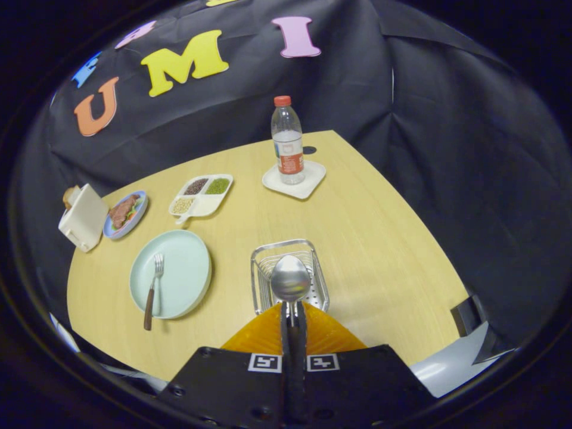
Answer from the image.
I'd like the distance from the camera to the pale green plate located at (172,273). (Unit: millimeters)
That's 311 mm.
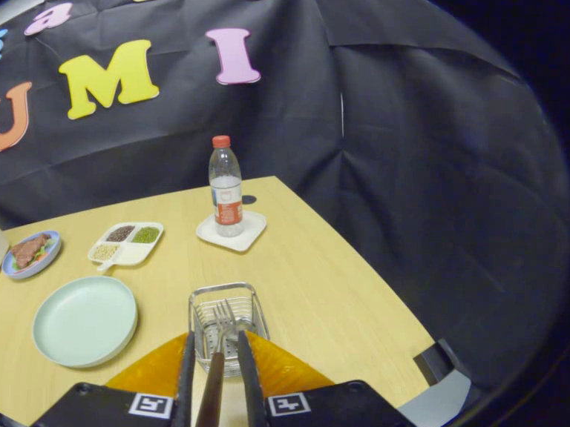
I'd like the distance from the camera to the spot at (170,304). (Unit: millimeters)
That's 318 mm.
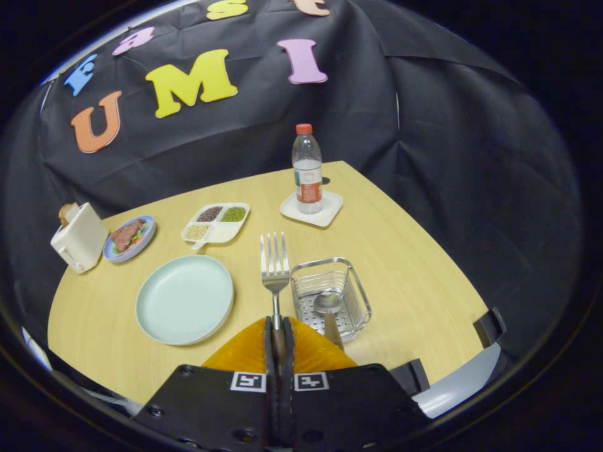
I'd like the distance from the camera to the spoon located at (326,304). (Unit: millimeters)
That's 268 mm.
